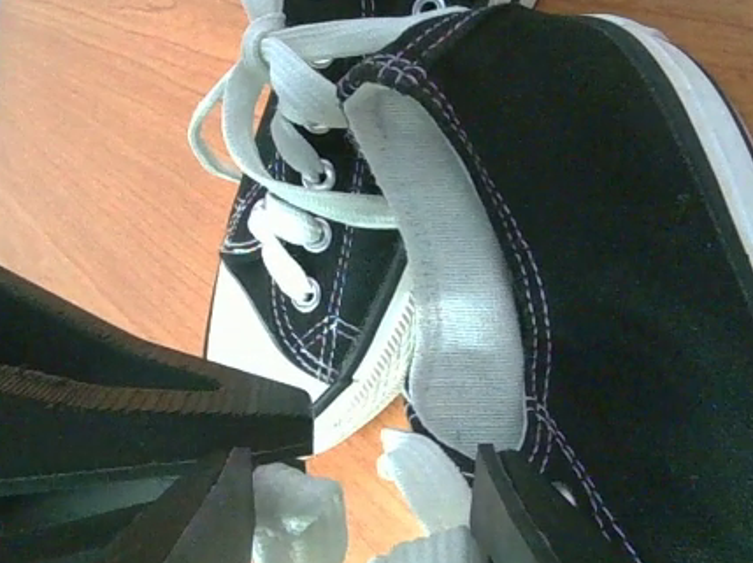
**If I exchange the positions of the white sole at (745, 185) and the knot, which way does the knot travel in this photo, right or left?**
right

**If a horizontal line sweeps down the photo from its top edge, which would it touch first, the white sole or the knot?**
the knot

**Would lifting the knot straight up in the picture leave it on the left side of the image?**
yes

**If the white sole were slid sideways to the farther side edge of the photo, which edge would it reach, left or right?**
left

